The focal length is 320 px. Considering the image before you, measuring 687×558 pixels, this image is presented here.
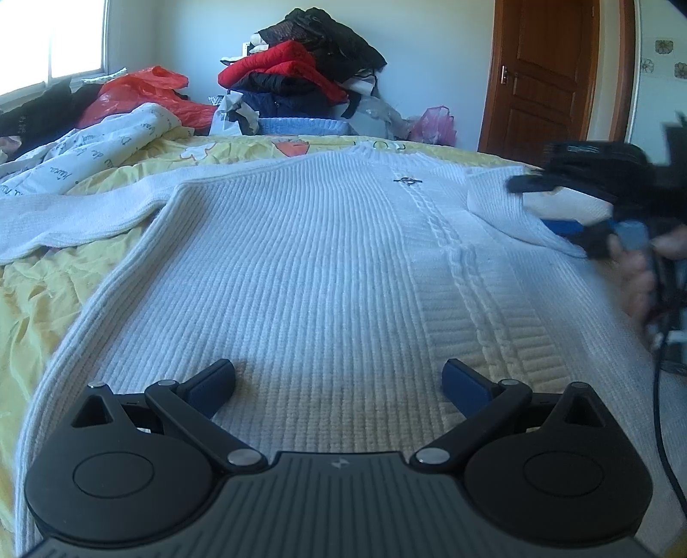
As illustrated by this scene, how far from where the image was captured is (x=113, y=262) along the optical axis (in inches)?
8.41

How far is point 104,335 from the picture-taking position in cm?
13.7

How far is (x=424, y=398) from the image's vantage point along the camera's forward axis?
0.14m

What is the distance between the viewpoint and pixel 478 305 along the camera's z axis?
189 millimetres

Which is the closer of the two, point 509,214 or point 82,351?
point 82,351

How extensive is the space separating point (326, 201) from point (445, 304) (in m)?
0.17

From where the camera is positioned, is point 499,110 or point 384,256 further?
point 499,110

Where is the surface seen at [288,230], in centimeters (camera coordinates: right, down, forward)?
(-4.1, -4.5, 25.1)

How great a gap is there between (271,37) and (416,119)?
104.8cm

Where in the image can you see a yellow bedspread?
(39, 292)

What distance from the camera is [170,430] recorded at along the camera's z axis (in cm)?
7.2

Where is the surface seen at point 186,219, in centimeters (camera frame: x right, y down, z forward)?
(-12.3, -5.4, 23.5)

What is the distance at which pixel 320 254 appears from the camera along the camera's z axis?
0.739ft

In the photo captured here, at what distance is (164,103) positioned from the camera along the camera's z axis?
0.68 meters

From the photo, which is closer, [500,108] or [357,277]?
[357,277]

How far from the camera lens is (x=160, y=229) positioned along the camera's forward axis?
0.21 metres

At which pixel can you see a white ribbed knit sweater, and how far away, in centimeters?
(301, 266), 21.1 centimeters

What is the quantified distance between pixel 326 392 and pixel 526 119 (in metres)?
2.52

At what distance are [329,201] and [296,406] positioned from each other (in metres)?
0.22
